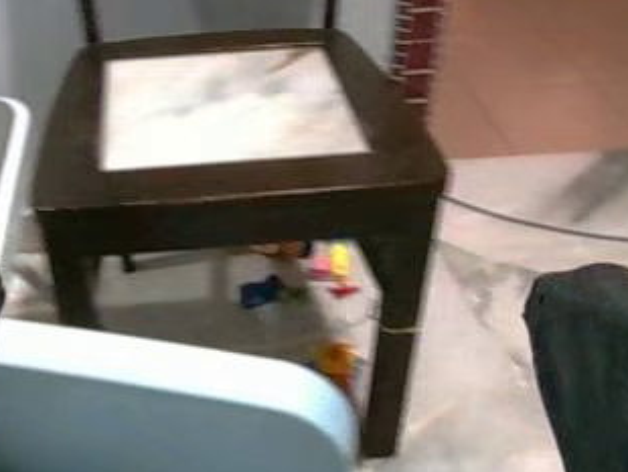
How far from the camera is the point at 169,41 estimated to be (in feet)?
3.508

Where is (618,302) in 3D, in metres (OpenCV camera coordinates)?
(0.031, 0.007, 0.091)

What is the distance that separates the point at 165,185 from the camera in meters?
0.809

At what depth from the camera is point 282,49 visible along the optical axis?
1.060 meters

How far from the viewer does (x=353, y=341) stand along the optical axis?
49.14 inches

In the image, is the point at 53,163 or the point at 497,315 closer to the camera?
the point at 53,163

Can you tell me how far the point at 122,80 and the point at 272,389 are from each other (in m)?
0.729

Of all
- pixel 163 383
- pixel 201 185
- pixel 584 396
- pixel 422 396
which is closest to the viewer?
pixel 584 396

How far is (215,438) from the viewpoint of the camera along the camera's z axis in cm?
33.6

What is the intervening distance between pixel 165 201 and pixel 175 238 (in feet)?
0.135

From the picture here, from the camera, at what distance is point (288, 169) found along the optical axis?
839 mm

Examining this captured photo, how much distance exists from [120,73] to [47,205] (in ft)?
0.896

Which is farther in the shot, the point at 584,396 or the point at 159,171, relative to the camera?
the point at 159,171

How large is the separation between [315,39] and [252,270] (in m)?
0.423

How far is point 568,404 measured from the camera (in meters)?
0.098

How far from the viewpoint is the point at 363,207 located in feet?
2.730

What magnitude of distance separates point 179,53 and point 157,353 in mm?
764

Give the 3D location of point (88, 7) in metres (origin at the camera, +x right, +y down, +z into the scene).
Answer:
(-0.292, -0.295, 1.039)

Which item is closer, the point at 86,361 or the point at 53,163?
the point at 86,361

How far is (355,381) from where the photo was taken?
1183 mm

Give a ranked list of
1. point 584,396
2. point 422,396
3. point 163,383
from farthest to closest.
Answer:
point 422,396
point 163,383
point 584,396

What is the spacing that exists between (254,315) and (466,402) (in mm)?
334

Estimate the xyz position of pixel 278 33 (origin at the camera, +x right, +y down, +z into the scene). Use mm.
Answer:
(-50, -266, 1093)
